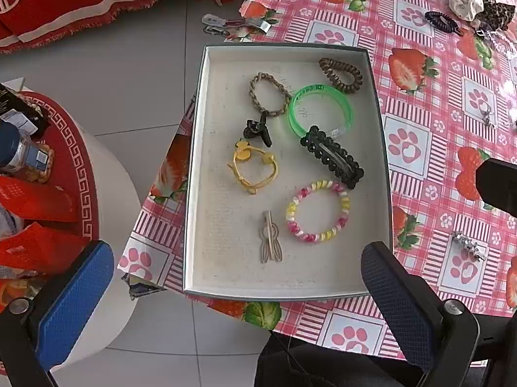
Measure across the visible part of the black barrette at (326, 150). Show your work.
True span ≈ 8.2 cm
Edge pixels: (306, 131), (359, 181)
Apparent span = √((359 − 306)² + (181 − 131)²) = 73 px
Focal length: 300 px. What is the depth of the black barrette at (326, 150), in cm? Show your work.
Depth = focal length × true span ÷ apparent span = 300 × 8.2 ÷ 73 = 33.7 cm
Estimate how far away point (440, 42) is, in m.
0.373
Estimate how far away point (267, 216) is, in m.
0.310
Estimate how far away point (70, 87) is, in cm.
114.8
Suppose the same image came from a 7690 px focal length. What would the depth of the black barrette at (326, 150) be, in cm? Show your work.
Depth = focal length × true span ÷ apparent span = 7690 × 8.2 ÷ 73 = 863.8 cm
